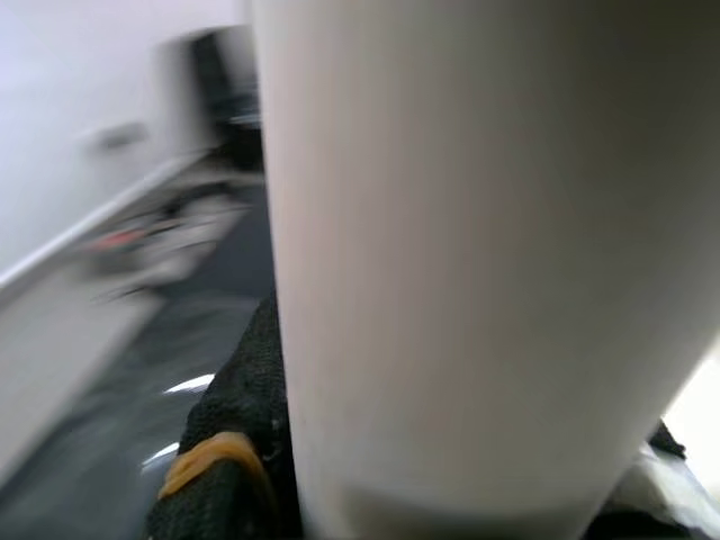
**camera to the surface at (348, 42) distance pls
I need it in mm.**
Roughly 44 mm from the viewpoint.

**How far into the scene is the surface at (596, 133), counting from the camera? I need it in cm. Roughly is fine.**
The surface at (596, 133) sits about 4 cm away.

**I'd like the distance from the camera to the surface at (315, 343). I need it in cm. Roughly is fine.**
6 cm.

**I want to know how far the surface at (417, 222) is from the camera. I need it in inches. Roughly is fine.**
Roughly 2 in from the viewpoint.

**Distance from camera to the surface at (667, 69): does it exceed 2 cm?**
yes

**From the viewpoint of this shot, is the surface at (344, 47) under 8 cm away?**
yes

